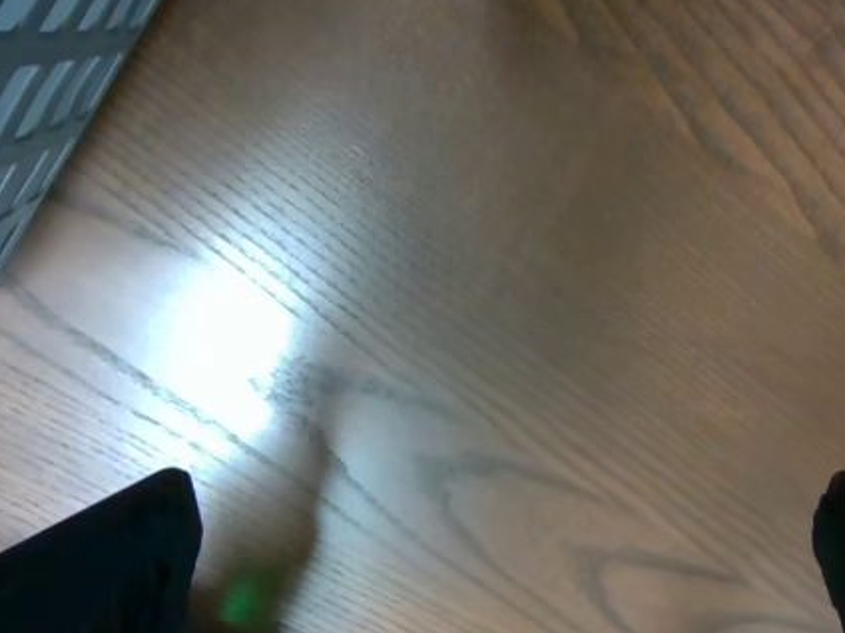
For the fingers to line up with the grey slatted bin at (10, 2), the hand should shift 11.5 centimetres left.
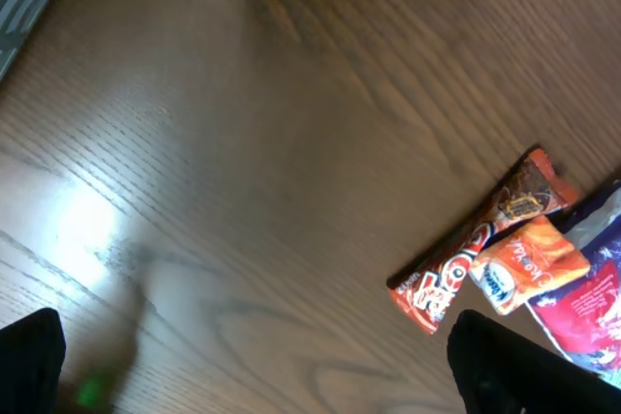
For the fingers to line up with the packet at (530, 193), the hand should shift 22.3 centimetres right.
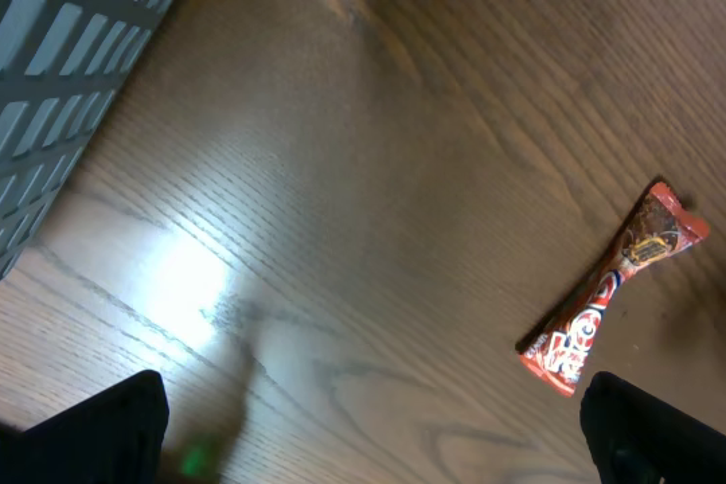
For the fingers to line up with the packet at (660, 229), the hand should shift 21.9 centimetres right.
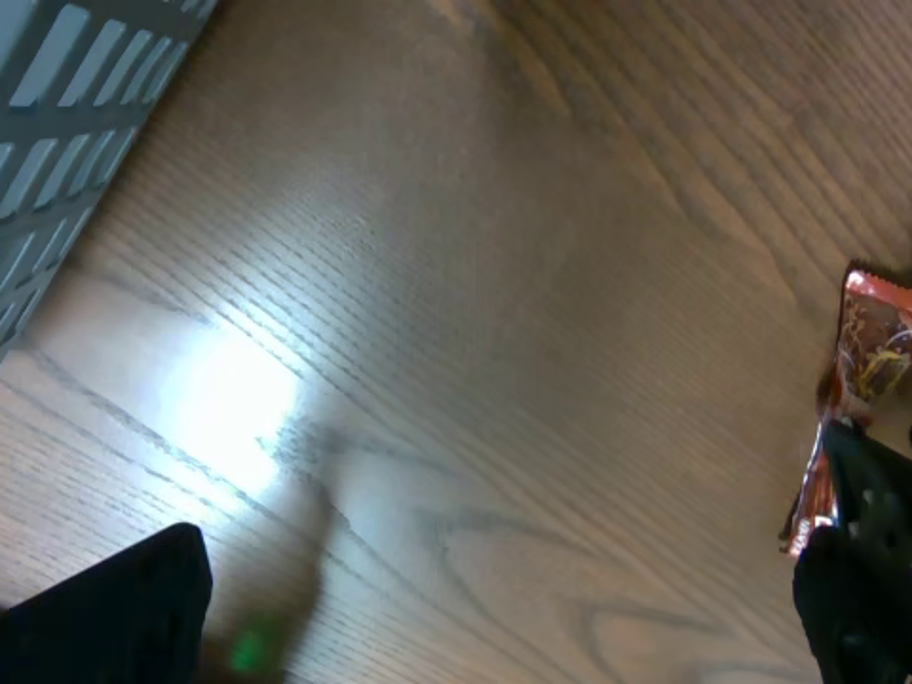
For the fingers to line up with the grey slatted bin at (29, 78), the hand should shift 11.5 centimetres left.
